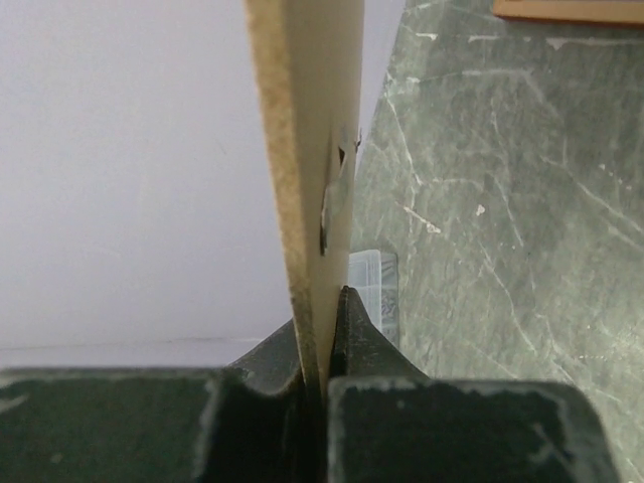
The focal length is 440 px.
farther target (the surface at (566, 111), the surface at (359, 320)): The surface at (566, 111)
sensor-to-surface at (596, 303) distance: 35 centimetres
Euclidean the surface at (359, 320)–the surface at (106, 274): 60 centimetres
